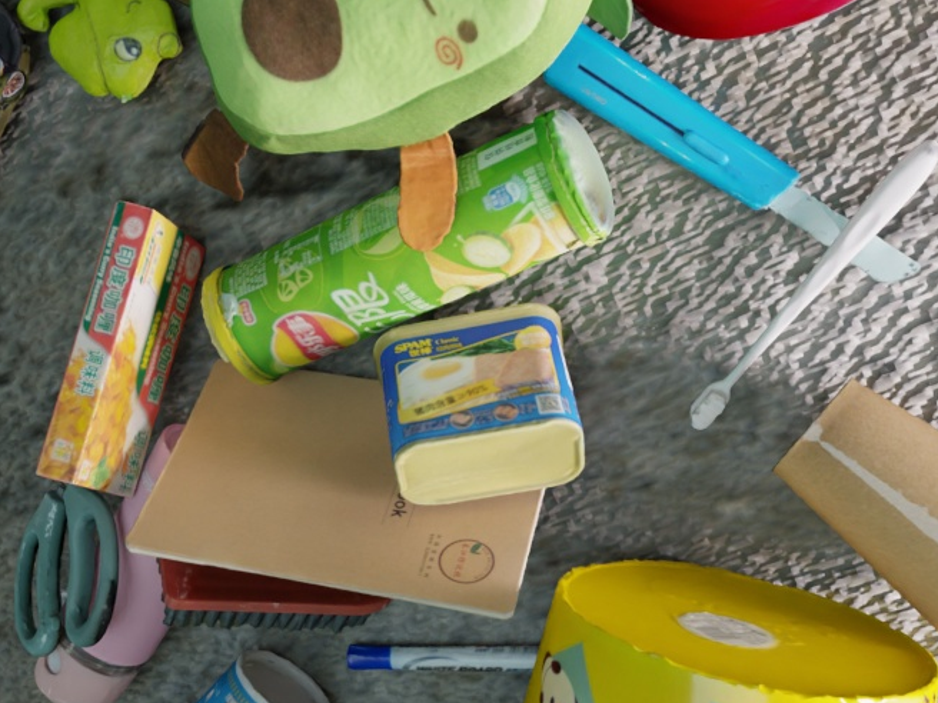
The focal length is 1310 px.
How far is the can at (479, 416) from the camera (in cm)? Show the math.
Edge pixels: (387, 422), (573, 390)
Real size across the view ~ 9.9 cm
Apparent size = sqrt((573 - 387)**2 + (422 - 390)**2) = 189 px
Depth = focal length * real size / apparent size = 1310 * 9.9 / 189 = 68.6 cm
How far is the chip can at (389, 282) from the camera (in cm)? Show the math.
Edge pixels: (215, 349), (604, 165)
Real size across the view ~ 22.9 cm
Apparent size = sqrt((604 - 215)**2 + (349 - 165)**2) = 430 px
Depth = focal length * real size / apparent size = 1310 * 22.9 / 430 = 69.8 cm
